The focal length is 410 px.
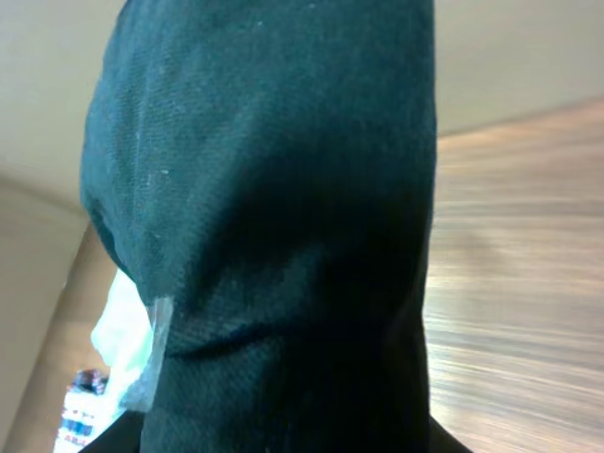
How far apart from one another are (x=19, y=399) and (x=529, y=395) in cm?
103.9

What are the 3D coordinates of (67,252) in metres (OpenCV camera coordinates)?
(-0.605, 0.066, 1.021)

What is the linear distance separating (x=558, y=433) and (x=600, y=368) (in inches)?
2.28

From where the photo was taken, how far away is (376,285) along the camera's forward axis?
62 millimetres

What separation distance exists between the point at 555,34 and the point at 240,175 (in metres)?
0.36

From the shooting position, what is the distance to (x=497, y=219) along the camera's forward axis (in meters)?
0.40

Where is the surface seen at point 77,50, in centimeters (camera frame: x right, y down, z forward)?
(-25.2, -19.7, 44.3)

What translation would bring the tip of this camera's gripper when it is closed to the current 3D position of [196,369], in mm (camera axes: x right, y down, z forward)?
(-11, -14, -37)

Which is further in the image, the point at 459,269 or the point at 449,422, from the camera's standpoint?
the point at 459,269

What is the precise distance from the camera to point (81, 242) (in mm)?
1019

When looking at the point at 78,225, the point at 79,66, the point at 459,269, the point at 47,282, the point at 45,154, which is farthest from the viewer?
the point at 78,225

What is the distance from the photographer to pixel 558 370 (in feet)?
1.06

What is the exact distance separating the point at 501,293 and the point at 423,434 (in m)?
0.35

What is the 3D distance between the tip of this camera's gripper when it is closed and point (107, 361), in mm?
724

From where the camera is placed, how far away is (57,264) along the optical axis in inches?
39.37

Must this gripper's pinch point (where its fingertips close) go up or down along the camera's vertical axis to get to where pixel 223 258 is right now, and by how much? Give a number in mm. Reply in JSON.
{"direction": "up", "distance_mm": 30}

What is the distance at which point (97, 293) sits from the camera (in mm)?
854

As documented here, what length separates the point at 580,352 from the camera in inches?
12.57

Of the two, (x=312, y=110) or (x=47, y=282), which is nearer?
(x=312, y=110)

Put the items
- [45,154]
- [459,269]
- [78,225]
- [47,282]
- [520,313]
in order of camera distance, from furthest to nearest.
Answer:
[78,225] → [47,282] → [45,154] → [459,269] → [520,313]

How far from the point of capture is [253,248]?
0.201ft

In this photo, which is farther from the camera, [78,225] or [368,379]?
[78,225]

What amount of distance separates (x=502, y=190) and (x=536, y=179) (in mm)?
30

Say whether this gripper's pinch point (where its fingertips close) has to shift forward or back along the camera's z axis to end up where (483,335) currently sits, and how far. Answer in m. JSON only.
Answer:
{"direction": "forward", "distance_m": 0.270}

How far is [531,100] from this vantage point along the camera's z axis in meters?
0.39

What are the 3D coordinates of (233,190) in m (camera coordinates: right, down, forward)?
(-0.011, -0.005, 0.062)

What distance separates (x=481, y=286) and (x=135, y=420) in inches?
14.72
